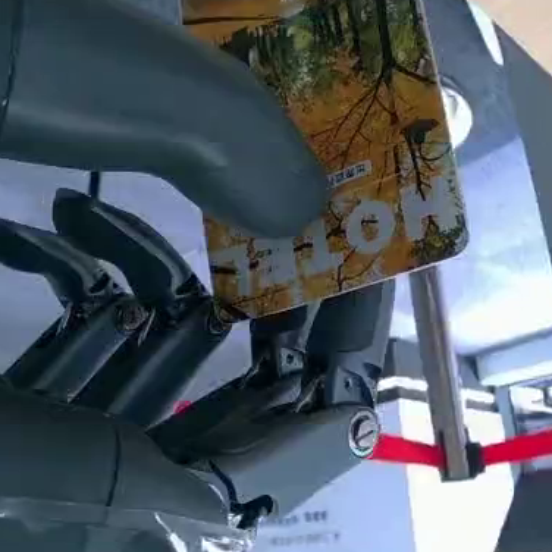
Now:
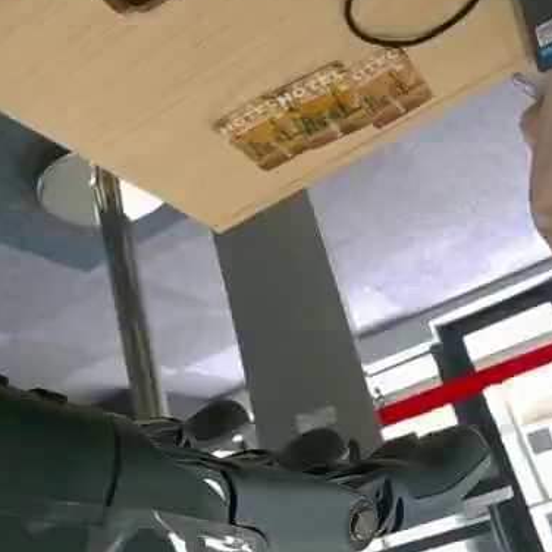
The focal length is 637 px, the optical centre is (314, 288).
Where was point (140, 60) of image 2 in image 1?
out of view
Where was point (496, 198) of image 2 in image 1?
out of view
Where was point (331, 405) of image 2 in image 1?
out of view
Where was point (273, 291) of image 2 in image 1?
out of view
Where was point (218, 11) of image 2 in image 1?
out of view
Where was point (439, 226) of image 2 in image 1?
out of view
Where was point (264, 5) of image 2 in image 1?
out of view
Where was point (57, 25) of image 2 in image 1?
out of view
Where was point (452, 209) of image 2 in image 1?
out of view
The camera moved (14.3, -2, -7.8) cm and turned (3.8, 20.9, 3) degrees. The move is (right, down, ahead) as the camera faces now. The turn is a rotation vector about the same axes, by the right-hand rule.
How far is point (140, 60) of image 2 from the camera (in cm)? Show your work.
Match in image 1: out of view, so can't triangulate
Estimated depth ≈ 39.7 cm
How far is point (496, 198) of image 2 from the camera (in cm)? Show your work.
Match in image 1: out of view, so can't triangulate
Estimated depth ≈ 237.6 cm
